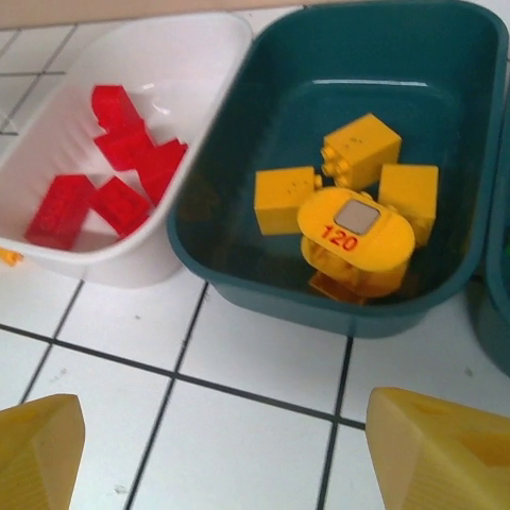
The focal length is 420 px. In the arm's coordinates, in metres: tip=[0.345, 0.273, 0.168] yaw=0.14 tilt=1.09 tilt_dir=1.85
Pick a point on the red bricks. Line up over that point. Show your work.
Red bricks: at (123, 159)
Going straight down, the gripper lands at: (298, 491)
Offset right in the picture: about -0.112 m
Offset up in the picture: about 0.247 m
Picture right, in the arm's axes = (cos(yaw), sin(yaw)) = (cos(0.14), sin(0.14)) = (0.990, 0.140)
Picture up, in the arm's axes = (-sin(yaw), cos(yaw)) = (-0.140, 0.990)
Move = offset right * picture right + offset up * picture up = -0.112 * (0.990, 0.140) + 0.247 * (-0.140, 0.990) = (-0.145, 0.229) m
Target = tip + move = (0.345, 0.273) + (-0.145, 0.229) = (0.200, 0.502) m
Length of the move = sqrt((-0.145)^2 + 0.229^2) = 0.271 m
Lined up before the move (within 0.02 m)? 0.271 >= 0.02, so no
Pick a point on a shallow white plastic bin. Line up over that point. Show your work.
Shallow white plastic bin: at (183, 64)
Going straight down, the gripper lands at: (298, 491)
Offset right in the picture: about -0.059 m
Offset up in the picture: about 0.348 m
Picture right, in the arm's axes = (cos(yaw), sin(yaw)) = (cos(0.14), sin(0.14)) = (0.990, 0.140)
Picture up, in the arm's axes = (-sin(yaw), cos(yaw)) = (-0.140, 0.990)
Move = offset right * picture right + offset up * picture up = -0.059 * (0.990, 0.140) + 0.348 * (-0.140, 0.990) = (-0.107, 0.336) m
Target = tip + move = (0.345, 0.273) + (-0.107, 0.336) = (0.238, 0.609) m
Length of the move = sqrt((-0.107)^2 + 0.336^2) = 0.353 m
Lined up before the move (within 0.02 m)? 0.353 >= 0.02, so no
